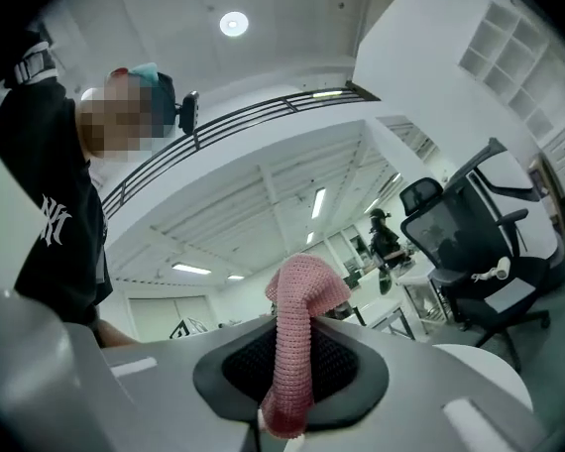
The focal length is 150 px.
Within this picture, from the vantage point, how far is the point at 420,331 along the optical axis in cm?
115.7

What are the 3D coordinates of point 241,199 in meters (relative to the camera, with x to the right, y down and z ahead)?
(-0.676, -0.436, 2.440)

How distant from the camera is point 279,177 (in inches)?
95.56

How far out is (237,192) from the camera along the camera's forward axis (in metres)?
2.275

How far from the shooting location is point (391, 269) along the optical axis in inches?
65.61

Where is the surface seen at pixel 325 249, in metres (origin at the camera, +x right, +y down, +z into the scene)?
(1.814, 0.972, 6.089)

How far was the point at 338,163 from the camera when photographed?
9.162 feet

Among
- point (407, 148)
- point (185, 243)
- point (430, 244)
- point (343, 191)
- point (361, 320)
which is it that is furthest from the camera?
point (343, 191)

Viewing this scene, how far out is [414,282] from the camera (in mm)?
1104

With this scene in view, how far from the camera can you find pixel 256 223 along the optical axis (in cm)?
323.9

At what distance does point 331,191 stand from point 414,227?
2965mm

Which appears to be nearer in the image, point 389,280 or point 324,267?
point 324,267

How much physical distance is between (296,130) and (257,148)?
0.538 m

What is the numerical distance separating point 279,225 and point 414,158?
9.928 ft

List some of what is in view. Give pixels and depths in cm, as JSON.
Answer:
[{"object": "cloth", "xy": [295, 311], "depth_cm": 7.8}]

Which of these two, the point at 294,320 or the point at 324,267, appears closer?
the point at 294,320

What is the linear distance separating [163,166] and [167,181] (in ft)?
2.110

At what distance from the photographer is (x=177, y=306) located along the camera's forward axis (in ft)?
12.768
